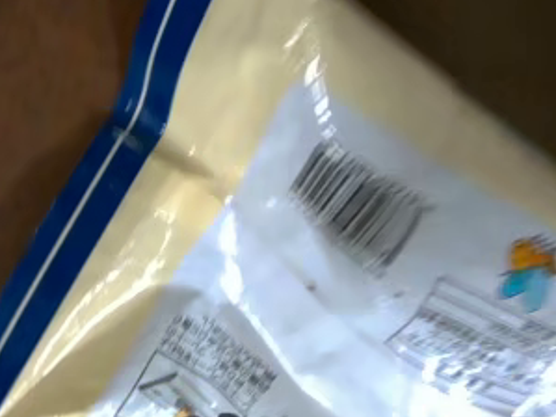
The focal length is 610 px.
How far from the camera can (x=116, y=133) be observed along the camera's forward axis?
13.1cm

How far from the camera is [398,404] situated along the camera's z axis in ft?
0.50

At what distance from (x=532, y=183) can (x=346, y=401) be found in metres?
0.07

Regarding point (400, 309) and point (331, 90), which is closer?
point (331, 90)

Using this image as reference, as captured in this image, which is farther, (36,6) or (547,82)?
(547,82)

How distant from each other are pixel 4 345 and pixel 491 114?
5.35 inches

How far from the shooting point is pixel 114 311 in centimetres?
13.4

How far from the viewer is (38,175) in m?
0.14

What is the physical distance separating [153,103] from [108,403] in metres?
0.07

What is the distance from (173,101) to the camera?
12.0cm

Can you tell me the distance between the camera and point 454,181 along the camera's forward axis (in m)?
0.13

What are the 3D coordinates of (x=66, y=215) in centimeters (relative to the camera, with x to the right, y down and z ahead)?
(-4.7, 0.1, 13.0)

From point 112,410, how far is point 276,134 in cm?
7.7

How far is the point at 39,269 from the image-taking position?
5.14 inches

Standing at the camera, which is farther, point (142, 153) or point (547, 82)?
point (547, 82)

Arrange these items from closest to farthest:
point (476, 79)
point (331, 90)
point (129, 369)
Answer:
point (331, 90) < point (129, 369) < point (476, 79)

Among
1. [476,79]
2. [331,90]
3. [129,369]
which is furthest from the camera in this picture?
[476,79]

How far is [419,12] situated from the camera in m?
0.15

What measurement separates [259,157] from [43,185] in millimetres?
53

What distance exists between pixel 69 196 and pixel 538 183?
0.338ft

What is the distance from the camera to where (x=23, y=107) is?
0.430ft

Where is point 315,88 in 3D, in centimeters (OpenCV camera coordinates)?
(0.7, -2.3, 11.9)

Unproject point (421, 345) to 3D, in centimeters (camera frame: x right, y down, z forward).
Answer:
(3.3, 3.2, 14.6)
